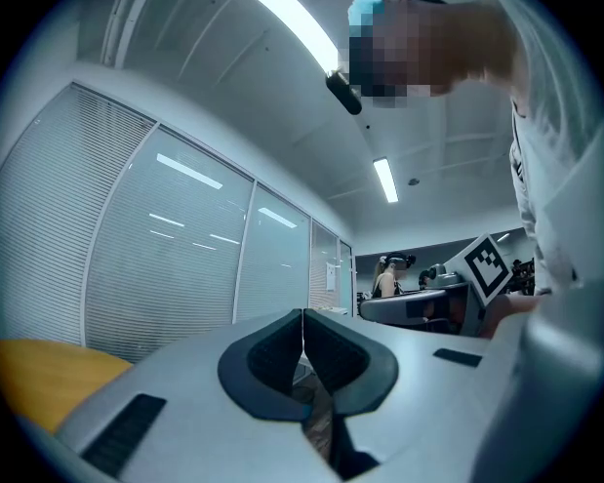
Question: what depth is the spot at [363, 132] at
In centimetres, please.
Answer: 204.3 cm

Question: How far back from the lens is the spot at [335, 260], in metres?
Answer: 2.822 m

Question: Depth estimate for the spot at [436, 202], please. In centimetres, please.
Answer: 291.1 cm

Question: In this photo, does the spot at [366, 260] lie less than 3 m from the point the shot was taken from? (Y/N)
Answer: N

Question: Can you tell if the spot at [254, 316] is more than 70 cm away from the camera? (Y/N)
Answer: Y

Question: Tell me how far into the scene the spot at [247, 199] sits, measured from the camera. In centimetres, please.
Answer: 139.6 cm

